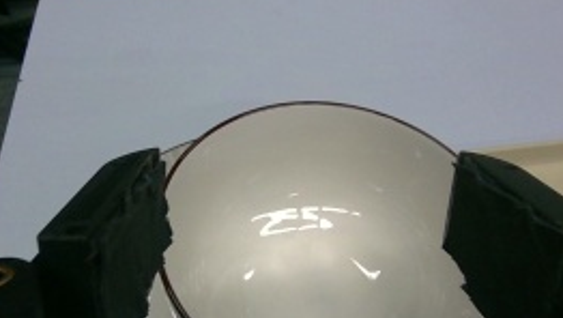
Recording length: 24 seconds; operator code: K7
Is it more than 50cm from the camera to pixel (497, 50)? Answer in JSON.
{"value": false}
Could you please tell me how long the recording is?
The recording is 24 seconds long.
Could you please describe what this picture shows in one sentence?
Two dark, rough-edged gripper fingers are on either side of a shiny, rounded, off-white object with a thin dark rim, seen against a pale background.
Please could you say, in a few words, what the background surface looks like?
A plain, pale surface
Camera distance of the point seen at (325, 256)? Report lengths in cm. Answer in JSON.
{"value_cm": 21.6}
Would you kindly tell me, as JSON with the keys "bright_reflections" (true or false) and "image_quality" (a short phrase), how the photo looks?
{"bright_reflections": true, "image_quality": "slightly soft and low resolution"}
